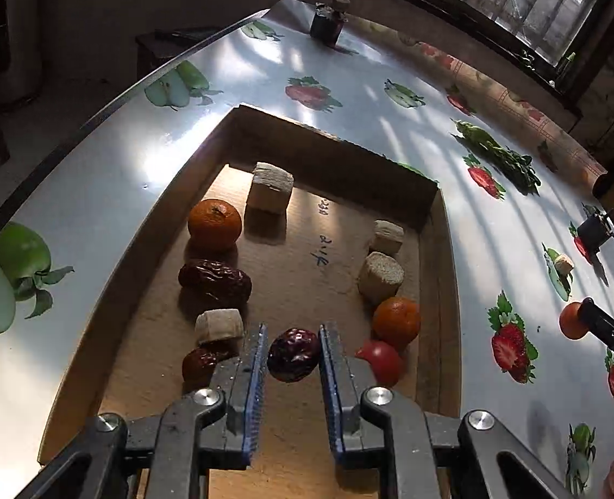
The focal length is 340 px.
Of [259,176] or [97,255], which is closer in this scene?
[97,255]

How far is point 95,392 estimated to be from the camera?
14.3 centimetres

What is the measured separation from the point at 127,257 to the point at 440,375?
20.7 cm

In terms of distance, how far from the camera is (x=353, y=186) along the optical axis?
0.31 meters

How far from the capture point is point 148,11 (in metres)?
1.06

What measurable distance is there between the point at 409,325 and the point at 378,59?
0.56 meters

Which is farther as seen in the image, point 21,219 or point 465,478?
point 21,219

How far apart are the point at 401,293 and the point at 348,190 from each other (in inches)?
4.18

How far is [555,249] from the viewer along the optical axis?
400 millimetres

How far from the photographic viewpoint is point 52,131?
1.14 meters

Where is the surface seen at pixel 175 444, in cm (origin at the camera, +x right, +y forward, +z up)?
(-2.9, 6.2, -4.5)

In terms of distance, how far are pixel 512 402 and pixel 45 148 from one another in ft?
5.51

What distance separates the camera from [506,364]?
250mm

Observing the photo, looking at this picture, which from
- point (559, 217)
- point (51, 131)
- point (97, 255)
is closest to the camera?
point (97, 255)

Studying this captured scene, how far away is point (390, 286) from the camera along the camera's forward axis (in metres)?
0.22

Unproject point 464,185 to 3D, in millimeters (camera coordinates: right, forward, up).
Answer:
(203, 390, 81)

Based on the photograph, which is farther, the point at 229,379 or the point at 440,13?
the point at 440,13

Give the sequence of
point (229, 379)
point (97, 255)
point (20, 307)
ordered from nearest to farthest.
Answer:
point (229, 379), point (20, 307), point (97, 255)

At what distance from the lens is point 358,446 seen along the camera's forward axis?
2.70 inches

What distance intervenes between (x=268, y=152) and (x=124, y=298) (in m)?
0.18

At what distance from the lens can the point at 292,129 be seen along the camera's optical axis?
10.98 inches

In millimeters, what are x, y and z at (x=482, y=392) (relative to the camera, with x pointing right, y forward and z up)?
(144, 227, -116)

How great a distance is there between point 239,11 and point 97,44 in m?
0.78
